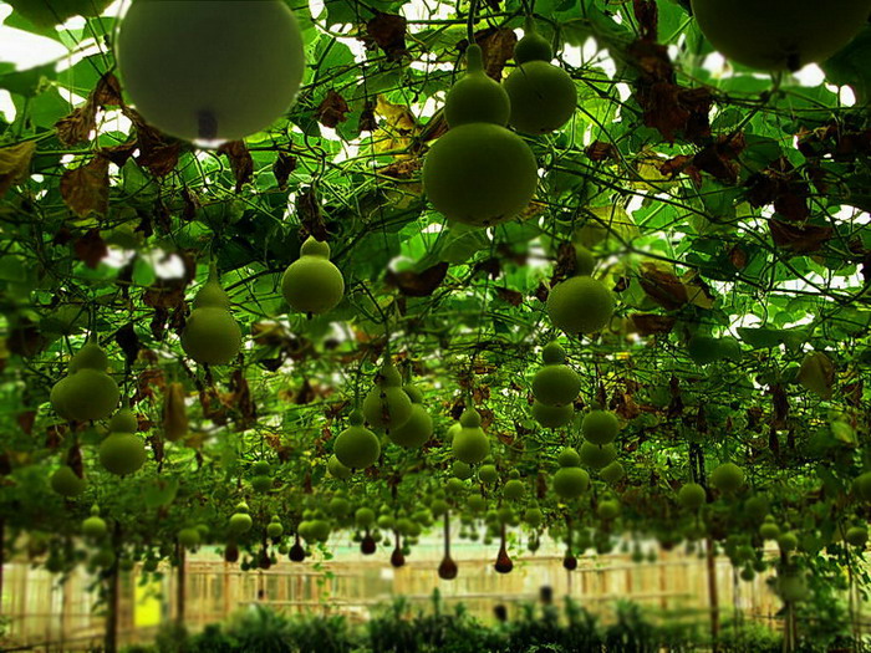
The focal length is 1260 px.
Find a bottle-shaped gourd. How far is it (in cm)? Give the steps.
Pixel: (479, 154)
Opposite edges: (473, 45), (483, 225)
Span in the image = √((483 − 473)² + (225 − 45)²) = 180 px
Physical span ≈ 32.0 cm
Distance = focal length × physical span / span in the image = 1260 × 32.0 / 180 = 224.0 cm
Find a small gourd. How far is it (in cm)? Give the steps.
Pixel: (539, 87)
Opposite edges: (528, 20), (546, 132)
Span in the image = √((546 − 528)² + (132 − 20)²) = 113 px
Physical span ≈ 21.9 cm
Distance = focal length × physical span / span in the image = 1260 × 21.9 / 113 = 244.2 cm
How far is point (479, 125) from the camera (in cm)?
226.0
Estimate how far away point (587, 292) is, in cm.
296.6
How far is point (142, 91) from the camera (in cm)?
206.9
